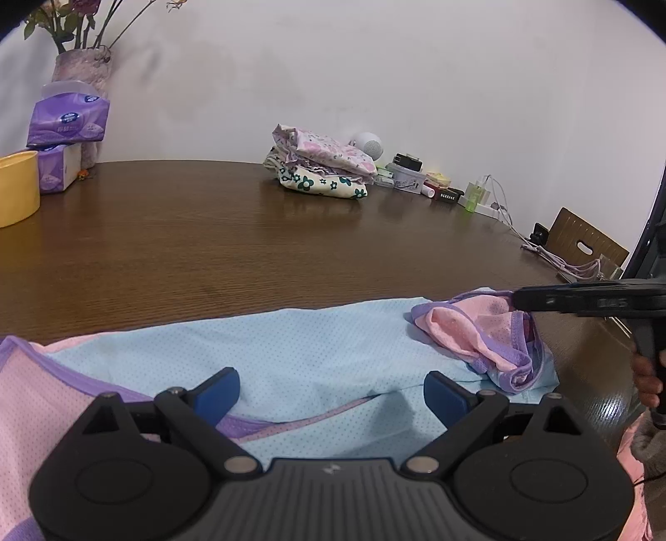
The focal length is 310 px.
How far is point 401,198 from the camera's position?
27.34 inches

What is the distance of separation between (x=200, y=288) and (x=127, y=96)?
21.93 inches

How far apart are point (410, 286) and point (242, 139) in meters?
0.54

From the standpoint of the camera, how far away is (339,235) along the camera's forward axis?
1.244 feet

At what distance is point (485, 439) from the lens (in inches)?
2.89

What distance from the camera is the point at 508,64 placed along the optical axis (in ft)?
2.42

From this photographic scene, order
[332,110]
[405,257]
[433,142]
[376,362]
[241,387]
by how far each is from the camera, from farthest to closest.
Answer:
[433,142]
[332,110]
[405,257]
[376,362]
[241,387]

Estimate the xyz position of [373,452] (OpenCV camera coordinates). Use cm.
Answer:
(1.9, 7.1, 13.3)

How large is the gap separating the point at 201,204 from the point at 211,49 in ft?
1.37

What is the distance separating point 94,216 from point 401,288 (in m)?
0.36

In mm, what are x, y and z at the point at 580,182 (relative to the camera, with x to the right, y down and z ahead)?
(1281, -614, 1130)

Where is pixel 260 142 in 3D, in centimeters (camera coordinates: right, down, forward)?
(-16.8, -36.5, 63.3)

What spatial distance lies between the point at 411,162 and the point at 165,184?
0.65 m

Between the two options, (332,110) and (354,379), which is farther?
(332,110)

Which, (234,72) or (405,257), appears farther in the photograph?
(234,72)

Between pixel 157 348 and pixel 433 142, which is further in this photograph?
pixel 433 142

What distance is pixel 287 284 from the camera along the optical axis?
0.26m

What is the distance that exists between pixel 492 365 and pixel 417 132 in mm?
820

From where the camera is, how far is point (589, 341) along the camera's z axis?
34.4 cm

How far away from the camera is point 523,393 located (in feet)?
0.63

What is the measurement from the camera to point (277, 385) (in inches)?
6.31

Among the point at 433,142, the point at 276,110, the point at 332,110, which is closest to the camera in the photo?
the point at 276,110

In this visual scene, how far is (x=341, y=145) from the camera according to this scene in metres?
0.55
